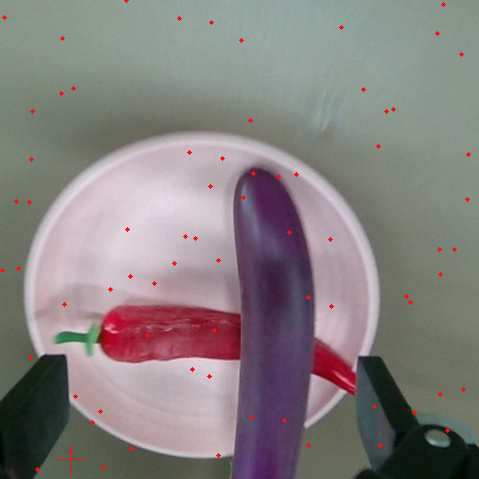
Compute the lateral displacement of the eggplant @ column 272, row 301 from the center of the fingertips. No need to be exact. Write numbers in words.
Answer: one inch to the right
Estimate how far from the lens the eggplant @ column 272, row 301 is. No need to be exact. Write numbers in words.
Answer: ten inches
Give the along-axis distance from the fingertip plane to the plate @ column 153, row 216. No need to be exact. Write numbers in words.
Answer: five inches
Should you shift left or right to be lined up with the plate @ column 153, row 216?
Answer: left
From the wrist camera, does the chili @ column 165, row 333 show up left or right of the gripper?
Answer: left
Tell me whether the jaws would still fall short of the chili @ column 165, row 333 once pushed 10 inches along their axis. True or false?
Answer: false
